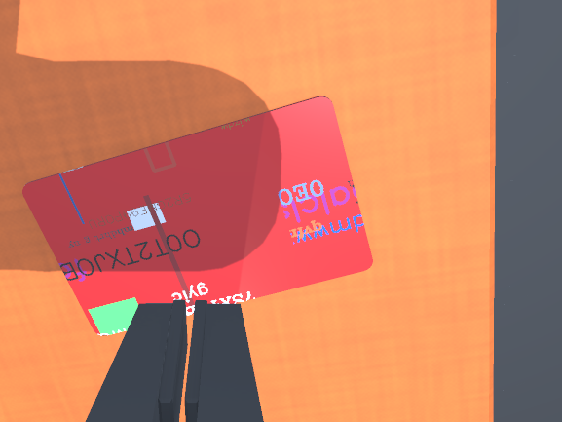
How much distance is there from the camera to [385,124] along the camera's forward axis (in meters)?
0.169

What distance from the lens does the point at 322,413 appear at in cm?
21.6

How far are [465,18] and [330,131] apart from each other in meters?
0.041

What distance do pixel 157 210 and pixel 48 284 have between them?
42 mm

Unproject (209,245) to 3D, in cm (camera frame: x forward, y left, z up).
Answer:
(18.2, 2.0, -1.0)

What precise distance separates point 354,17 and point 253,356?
106 millimetres

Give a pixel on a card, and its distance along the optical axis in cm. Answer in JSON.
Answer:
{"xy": [206, 216], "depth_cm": 17.8}

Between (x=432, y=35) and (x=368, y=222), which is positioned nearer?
(x=432, y=35)

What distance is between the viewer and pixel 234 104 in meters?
0.164

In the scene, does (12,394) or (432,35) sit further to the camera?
(12,394)

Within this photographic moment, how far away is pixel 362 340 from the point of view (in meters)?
0.202

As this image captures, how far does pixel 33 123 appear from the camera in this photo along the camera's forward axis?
0.163m

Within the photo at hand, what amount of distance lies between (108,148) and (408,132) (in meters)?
0.078

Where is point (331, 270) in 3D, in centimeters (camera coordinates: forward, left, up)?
(18.8, -1.4, -1.7)

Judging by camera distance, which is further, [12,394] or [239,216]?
[12,394]

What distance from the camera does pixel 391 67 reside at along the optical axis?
0.162 metres

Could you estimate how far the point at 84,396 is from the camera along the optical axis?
208 millimetres

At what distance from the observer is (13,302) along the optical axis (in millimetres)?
189
